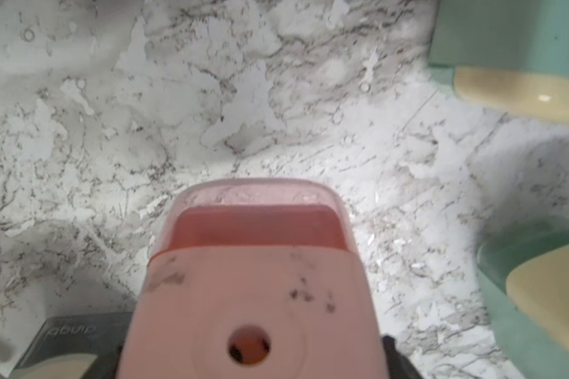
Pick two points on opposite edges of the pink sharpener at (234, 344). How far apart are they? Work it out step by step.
Physical size ≈ 5.0 cm
Endpoints: (125, 344), (382, 344)
Size in pixels = 382 - 125 = 257 px
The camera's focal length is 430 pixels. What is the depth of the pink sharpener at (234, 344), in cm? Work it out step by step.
Depth = focal length · physical size / size in pixels = 430 · 5.0 / 257 = 8.4 cm
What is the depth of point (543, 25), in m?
0.14
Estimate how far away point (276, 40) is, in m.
0.20
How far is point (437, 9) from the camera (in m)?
0.21
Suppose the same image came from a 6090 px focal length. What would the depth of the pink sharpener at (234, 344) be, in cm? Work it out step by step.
Depth = focal length · physical size / size in pixels = 6090 · 5.0 / 257 = 118.5 cm
